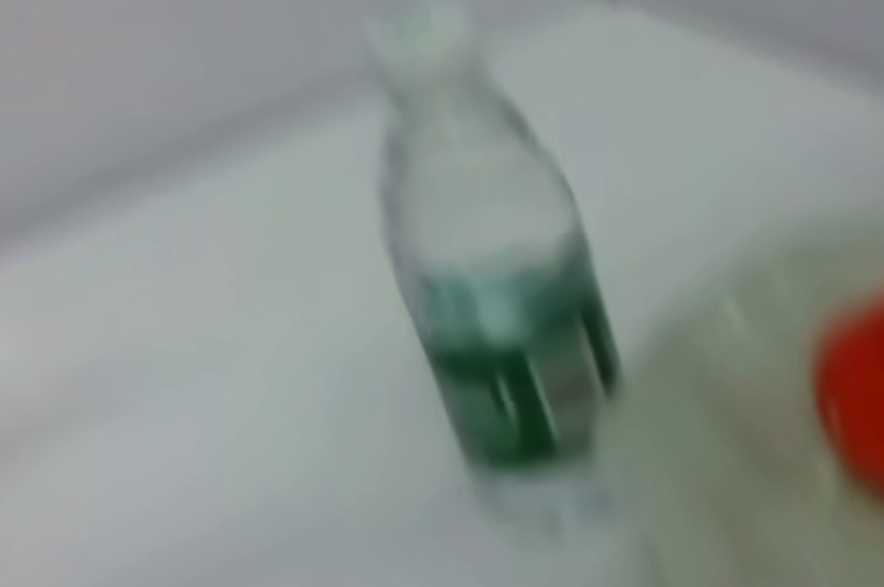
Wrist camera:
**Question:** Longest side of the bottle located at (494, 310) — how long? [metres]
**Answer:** about 0.148 m

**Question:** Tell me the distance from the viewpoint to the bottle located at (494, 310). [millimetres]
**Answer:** about 475 mm

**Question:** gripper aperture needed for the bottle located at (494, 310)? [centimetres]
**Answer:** about 5.9 cm

